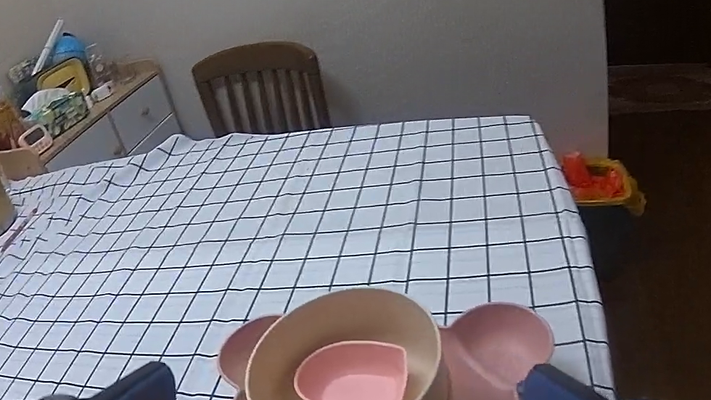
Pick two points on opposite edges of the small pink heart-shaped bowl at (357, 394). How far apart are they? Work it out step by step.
Physical size ≈ 6.7 cm
Edges: (295, 390), (405, 390)
Size in pixels = 405 - 295 = 110 px
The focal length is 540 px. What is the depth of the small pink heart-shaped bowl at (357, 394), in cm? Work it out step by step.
Distance = focal length * physical size / size in pixels = 540 * 6.7 / 110 = 32.9 cm
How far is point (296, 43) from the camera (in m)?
1.326
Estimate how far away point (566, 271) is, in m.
0.471
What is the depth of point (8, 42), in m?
1.267
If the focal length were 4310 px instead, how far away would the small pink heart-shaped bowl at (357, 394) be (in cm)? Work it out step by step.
Distance = focal length * physical size / size in pixels = 4310 * 6.7 / 110 = 262.5 cm
